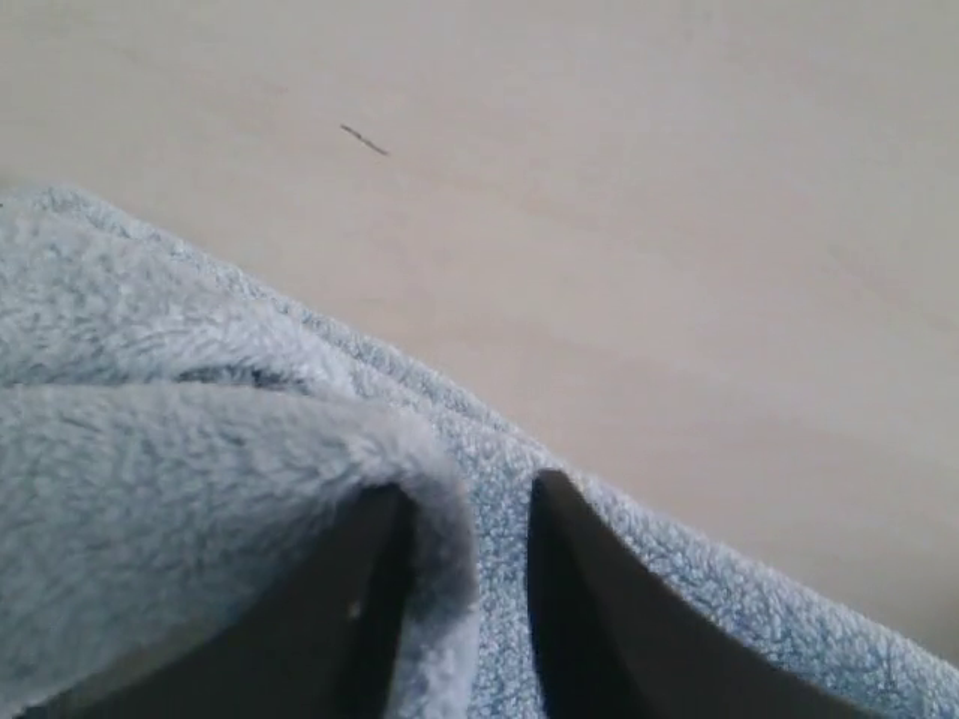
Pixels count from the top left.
Identify whether the end effector should move up or down in the wrist image to point at the towel at (195, 420).
A. up B. down
-> A
The towel at (195, 420) is on the left or the right of the end effector?
A. left B. right
-> A
